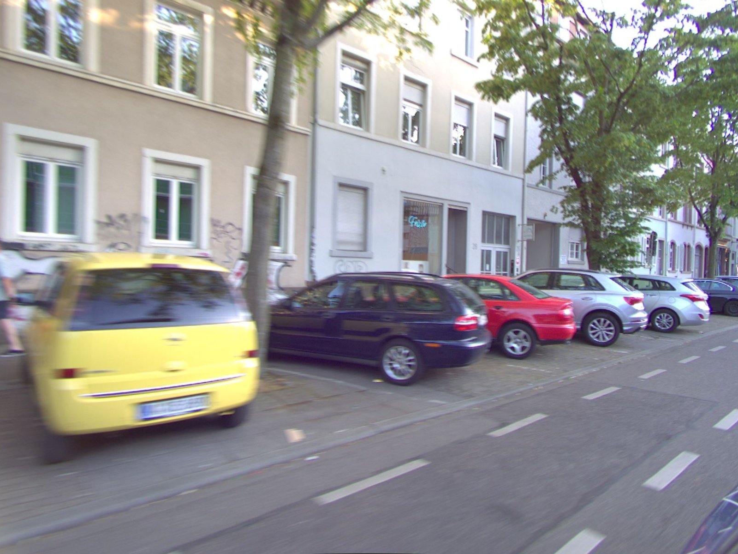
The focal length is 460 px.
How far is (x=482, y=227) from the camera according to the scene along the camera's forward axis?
1645cm

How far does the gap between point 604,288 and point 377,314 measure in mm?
6108

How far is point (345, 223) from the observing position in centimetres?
1270

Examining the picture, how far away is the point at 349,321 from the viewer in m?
6.54

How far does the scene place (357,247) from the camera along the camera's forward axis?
13.0 meters

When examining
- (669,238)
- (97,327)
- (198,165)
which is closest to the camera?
(97,327)

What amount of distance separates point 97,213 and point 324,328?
5.31 metres

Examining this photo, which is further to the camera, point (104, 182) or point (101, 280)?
point (104, 182)

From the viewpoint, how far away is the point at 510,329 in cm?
821

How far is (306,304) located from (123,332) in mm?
3722

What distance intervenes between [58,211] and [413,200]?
1098 cm

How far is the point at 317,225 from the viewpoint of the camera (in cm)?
1193

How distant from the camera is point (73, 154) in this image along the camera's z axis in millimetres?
8549

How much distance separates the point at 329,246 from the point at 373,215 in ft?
5.90

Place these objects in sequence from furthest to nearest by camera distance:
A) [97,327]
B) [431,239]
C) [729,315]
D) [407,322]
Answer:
[729,315]
[431,239]
[407,322]
[97,327]

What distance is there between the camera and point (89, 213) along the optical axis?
8.63 m

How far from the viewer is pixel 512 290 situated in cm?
849

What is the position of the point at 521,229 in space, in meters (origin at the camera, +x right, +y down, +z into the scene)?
(6.02, -1.80, 18.01)

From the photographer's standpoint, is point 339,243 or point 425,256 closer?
point 339,243

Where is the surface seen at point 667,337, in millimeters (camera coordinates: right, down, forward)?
(7264, 1414, 11153)

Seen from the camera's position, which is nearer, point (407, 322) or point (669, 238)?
point (407, 322)

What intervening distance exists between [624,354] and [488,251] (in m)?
10.6

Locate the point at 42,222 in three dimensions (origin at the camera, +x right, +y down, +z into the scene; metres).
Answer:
(-6.02, -0.96, 8.46)
